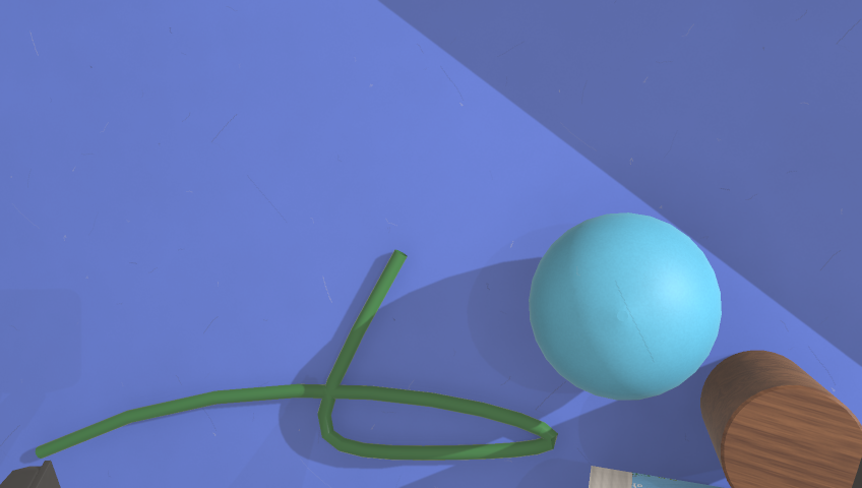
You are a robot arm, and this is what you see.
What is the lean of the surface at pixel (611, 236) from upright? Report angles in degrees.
40 deg.

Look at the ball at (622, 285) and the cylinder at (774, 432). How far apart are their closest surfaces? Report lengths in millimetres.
10 millimeters.

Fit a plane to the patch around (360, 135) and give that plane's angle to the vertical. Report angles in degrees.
90 deg.

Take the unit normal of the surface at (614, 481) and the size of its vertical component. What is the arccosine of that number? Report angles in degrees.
74 deg.

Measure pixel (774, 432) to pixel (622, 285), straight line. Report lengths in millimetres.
63 millimeters.

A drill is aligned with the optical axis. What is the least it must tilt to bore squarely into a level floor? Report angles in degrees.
13 deg.

